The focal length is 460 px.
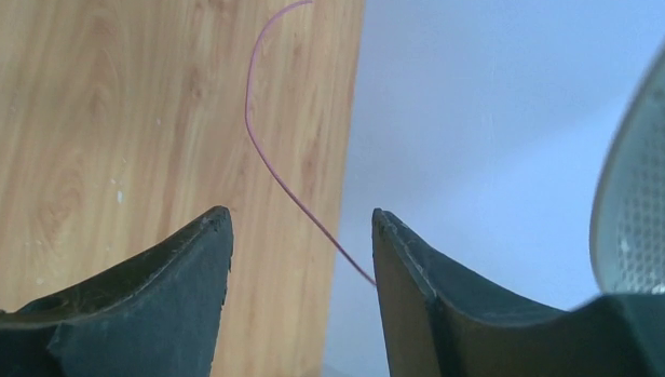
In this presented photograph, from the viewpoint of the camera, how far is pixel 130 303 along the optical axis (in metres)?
0.075

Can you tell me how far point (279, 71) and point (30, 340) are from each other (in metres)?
0.537

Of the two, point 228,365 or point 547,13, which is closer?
point 228,365

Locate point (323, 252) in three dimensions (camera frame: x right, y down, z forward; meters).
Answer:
(-0.015, 0.099, 0.737)

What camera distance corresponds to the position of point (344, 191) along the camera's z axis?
808mm

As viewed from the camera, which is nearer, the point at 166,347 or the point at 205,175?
the point at 166,347

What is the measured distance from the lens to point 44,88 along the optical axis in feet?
0.902

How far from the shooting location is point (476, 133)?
0.750 meters

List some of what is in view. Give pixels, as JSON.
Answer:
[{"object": "loose pink cable", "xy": [280, 183]}]

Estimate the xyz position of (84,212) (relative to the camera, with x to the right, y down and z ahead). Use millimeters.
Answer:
(-169, 16, 311)

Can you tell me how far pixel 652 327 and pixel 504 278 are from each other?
0.722 meters

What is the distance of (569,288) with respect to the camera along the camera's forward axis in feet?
2.213

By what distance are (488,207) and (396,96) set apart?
24.3cm

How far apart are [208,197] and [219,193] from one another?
1.7cm

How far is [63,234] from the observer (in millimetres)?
297

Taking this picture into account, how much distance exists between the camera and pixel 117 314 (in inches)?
2.67

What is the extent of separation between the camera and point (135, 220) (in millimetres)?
356

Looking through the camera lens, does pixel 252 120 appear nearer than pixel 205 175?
No
